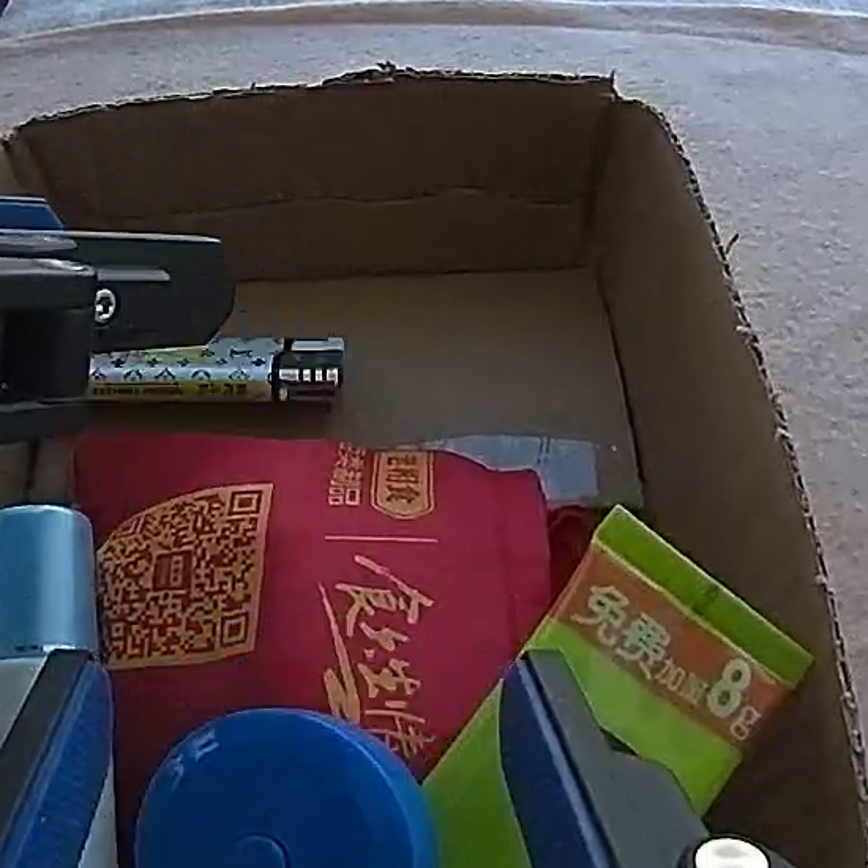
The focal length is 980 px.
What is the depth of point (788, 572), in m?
0.160
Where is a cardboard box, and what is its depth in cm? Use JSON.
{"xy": [512, 250], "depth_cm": 26.9}
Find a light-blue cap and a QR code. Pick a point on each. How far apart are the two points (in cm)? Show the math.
Light-blue cap: at (11, 570), depth ≈ 17.2 cm
QR code: at (179, 570), depth ≈ 18.2 cm
Difference in the image plane ≈ 3.0 cm
Depth difference = 18.2 − 17.2 = 1.0 cm
Straight-line distance = √(difference in the image plane² + depth difference²) = √(3.0² + 1.0²) = 3.2 cm
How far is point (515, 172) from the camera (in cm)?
25.2
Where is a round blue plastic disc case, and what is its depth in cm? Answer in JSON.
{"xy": [283, 848], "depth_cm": 10.7}
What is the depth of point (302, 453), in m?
0.203
